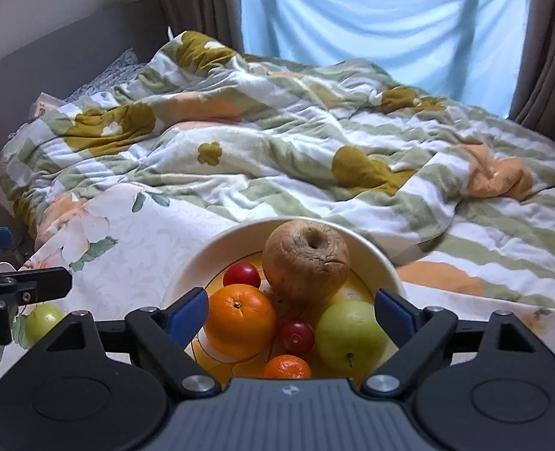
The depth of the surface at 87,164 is 783 millimeters.
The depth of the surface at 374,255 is 260 millimeters.
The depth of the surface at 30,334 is 212 millimeters.
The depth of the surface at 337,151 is 650 millimeters.
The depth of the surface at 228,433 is 45 millimeters.
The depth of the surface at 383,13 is 1032 millimeters.
